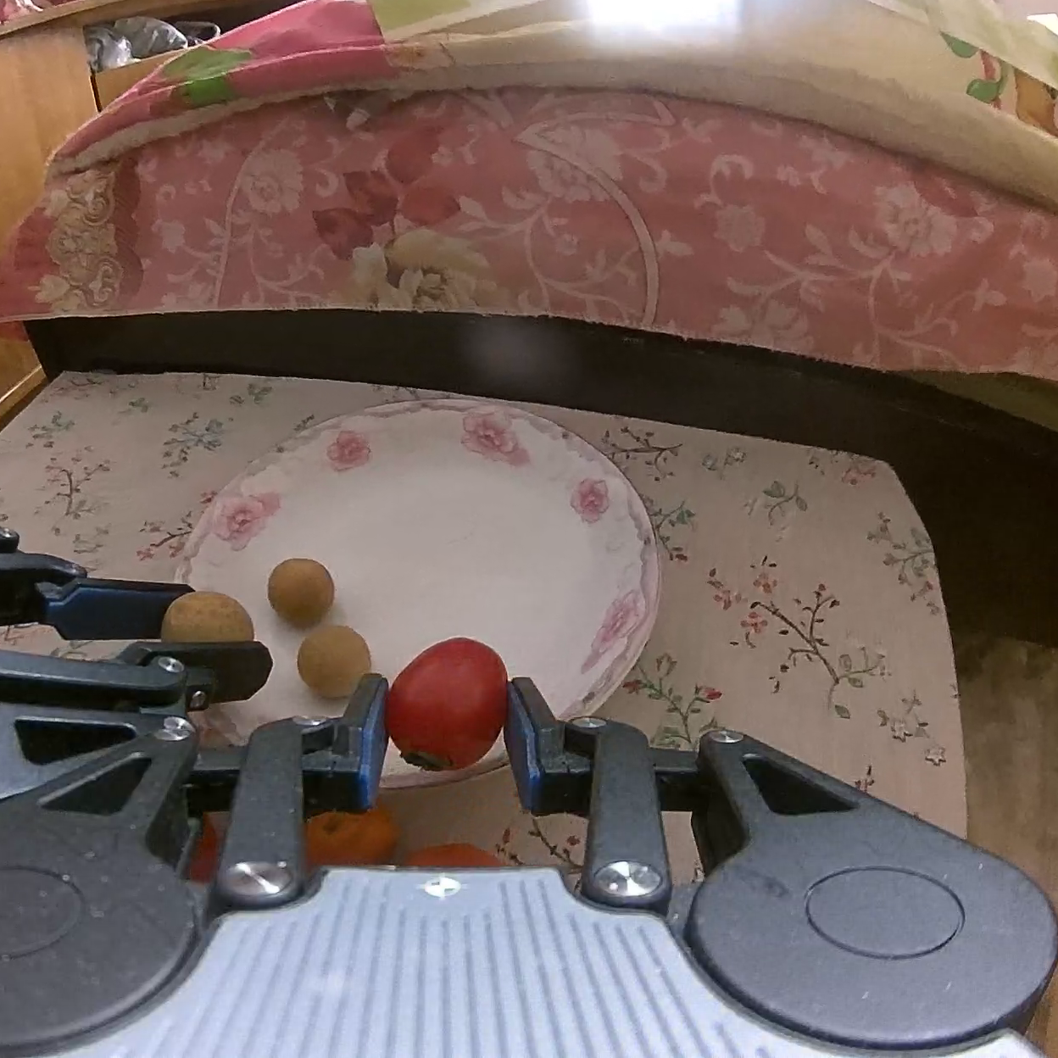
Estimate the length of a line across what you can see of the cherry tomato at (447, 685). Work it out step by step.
Real size ≈ 2.9 cm
Opposite edges: (447, 640), (447, 769)
Size in pixels = 769 - 640 = 129 px
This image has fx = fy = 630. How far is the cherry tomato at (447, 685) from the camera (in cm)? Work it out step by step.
Distance from the camera = focal length · real size / size in pixels = 630 · 2.9 / 129 = 14.2 cm
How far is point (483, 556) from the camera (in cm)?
25.8
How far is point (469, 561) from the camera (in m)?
0.26
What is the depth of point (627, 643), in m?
0.19
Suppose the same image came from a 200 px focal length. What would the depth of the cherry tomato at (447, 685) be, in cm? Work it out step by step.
Distance from the camera = focal length · real size / size in pixels = 200 · 2.9 / 129 = 4.5 cm
